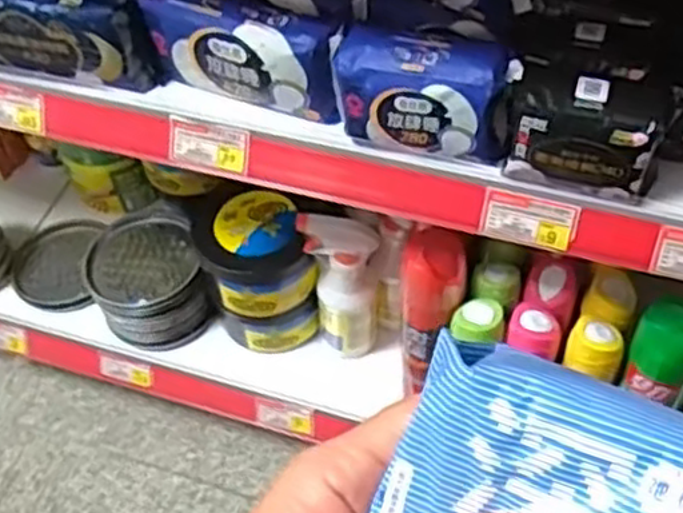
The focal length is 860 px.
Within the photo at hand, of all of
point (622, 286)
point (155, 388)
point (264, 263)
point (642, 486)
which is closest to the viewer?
point (642, 486)

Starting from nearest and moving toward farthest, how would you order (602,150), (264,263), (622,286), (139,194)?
1. (602,150)
2. (622,286)
3. (264,263)
4. (139,194)

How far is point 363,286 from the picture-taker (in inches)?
37.41

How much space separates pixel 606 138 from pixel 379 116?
16.7 cm

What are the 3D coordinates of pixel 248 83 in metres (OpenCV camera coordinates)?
(-0.075, -0.140, 0.700)

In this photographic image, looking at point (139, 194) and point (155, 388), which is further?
point (139, 194)

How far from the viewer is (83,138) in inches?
31.91

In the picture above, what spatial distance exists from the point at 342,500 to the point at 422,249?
1.858 feet

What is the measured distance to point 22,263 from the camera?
1.141 metres

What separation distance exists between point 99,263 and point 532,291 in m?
0.530

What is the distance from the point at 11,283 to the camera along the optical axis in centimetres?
113.1

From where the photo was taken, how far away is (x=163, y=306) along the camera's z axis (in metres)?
1.018

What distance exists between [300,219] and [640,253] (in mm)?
364

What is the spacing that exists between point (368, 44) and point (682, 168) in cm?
26.1

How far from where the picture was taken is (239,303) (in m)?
0.961

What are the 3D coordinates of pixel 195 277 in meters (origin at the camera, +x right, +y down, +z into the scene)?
(-0.171, 0.024, 1.015)

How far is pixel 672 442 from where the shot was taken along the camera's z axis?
7.65 inches

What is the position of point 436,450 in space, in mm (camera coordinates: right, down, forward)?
(24, 49, 217)

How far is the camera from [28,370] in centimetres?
119.5

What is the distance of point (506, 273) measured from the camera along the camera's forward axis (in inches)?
32.13

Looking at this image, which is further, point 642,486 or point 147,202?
point 147,202

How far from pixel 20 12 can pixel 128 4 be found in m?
0.095
